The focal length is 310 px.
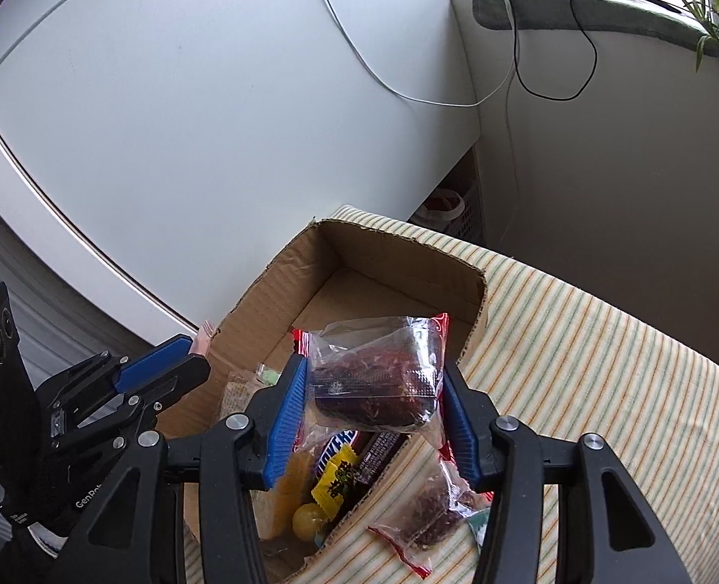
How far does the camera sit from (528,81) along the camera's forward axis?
1.220ft

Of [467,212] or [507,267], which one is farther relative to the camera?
[467,212]

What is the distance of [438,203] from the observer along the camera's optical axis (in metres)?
0.660

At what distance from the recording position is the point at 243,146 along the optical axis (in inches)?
10.32

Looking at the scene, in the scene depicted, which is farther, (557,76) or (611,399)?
(557,76)

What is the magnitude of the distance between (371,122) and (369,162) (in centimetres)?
5.5

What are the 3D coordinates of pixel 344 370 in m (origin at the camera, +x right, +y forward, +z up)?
(-0.005, 0.104, -0.027)

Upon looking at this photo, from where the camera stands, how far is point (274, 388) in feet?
0.307

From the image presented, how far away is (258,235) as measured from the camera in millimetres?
319

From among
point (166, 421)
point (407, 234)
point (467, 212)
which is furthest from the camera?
point (467, 212)

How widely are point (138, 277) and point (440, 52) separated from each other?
0.523 metres

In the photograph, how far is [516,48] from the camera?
336 mm

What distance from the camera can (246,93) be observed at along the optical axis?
0.778ft

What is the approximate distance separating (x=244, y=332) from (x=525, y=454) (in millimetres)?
237

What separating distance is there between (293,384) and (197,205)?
0.770 feet

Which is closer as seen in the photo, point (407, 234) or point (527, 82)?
point (407, 234)

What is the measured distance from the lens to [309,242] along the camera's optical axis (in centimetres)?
27.0

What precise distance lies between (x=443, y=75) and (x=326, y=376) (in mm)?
511

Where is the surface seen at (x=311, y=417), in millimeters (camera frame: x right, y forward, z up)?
(-18, 107, -47)

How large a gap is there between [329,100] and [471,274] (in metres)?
0.260

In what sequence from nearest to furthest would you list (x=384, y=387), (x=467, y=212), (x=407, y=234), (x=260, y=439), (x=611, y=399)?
(x=260, y=439)
(x=384, y=387)
(x=611, y=399)
(x=407, y=234)
(x=467, y=212)

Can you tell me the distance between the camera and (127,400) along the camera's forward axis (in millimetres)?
117

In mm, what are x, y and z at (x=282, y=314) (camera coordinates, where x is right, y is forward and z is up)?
(-70, 275, -21)
